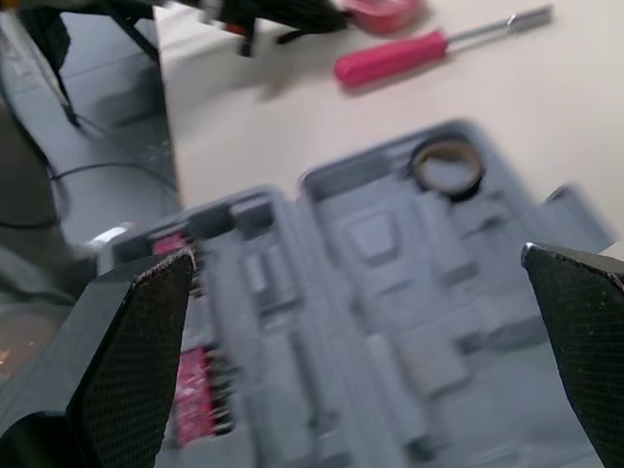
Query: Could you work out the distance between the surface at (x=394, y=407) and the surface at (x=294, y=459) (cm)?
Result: 5.1
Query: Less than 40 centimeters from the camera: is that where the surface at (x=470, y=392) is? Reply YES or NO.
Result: YES
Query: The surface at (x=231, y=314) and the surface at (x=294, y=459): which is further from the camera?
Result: surface at (x=231, y=314)
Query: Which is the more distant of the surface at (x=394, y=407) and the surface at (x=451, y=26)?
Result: surface at (x=451, y=26)
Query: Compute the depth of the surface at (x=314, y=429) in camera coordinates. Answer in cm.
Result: 23.0
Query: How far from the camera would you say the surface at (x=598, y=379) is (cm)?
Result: 7.8
